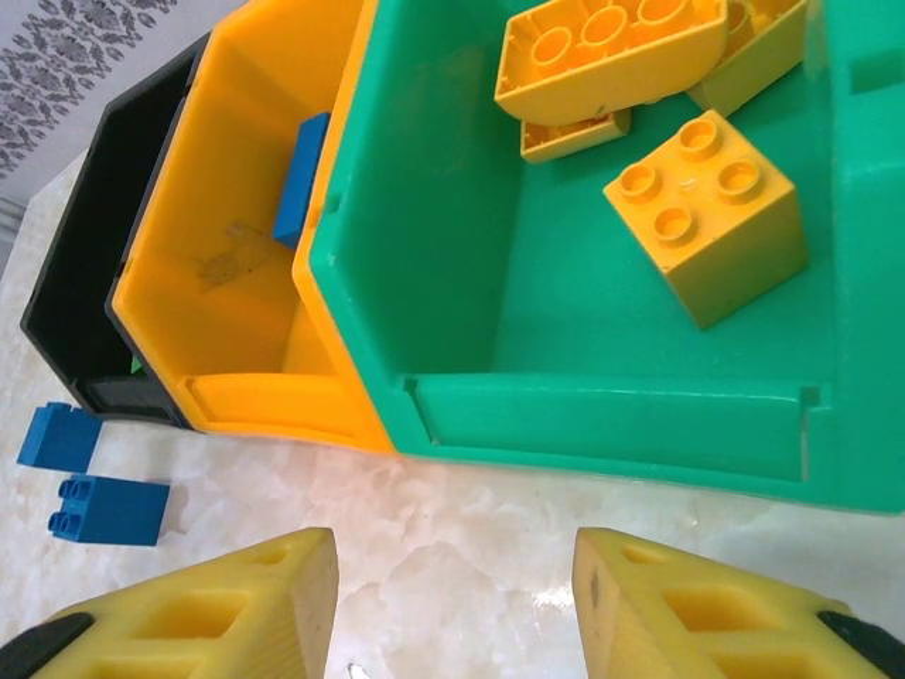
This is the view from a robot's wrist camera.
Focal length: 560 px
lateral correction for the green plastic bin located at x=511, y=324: right
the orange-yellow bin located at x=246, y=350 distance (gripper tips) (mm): 187
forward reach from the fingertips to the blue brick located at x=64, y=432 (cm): 23.1
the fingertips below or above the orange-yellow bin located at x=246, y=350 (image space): below
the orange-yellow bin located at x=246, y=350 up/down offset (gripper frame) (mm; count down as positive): 39
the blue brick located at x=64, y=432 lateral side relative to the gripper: left
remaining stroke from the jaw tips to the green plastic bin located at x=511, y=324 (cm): 10.7
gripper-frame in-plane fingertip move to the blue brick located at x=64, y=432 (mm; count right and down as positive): -252, 134
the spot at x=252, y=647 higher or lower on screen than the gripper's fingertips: lower
